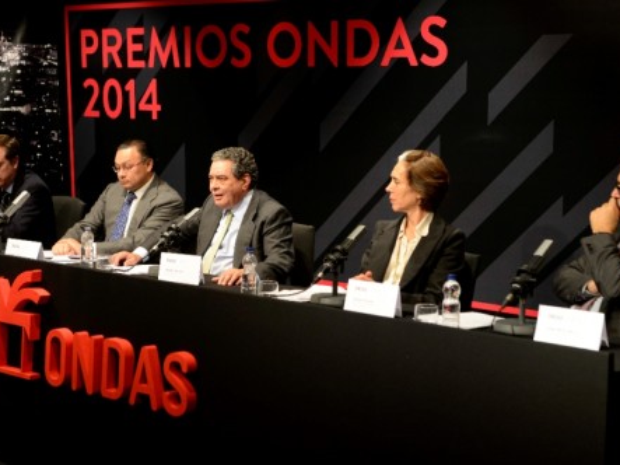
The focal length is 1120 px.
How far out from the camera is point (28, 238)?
17.5 ft

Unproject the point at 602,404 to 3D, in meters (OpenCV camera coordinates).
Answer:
(0.69, 0.40, 2.66)

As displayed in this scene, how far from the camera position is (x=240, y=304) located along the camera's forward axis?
11.6 feet

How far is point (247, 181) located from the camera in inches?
184

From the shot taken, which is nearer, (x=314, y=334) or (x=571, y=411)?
(x=571, y=411)

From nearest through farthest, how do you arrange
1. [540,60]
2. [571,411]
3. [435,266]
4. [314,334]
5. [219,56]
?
[571,411] < [314,334] < [435,266] < [540,60] < [219,56]

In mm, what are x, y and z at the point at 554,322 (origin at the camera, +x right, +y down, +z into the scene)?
(615, 227, 2844)

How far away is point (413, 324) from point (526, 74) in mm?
2433

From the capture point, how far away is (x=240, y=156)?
182 inches

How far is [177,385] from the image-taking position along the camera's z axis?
12.0 ft

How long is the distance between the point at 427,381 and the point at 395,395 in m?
0.12

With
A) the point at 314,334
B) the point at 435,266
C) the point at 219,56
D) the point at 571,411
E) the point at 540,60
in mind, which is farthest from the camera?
the point at 219,56

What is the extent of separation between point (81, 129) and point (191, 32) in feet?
3.66

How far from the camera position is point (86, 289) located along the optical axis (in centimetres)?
400

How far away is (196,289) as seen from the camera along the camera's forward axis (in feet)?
12.0

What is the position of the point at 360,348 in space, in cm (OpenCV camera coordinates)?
(14, 33, 321)

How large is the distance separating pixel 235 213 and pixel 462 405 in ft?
6.41

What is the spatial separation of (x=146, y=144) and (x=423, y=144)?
139cm

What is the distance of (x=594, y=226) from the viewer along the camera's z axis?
12.6 ft

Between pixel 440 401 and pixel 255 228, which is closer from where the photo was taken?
pixel 440 401

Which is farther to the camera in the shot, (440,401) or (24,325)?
(24,325)

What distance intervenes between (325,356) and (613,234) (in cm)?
114

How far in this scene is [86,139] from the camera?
7178mm
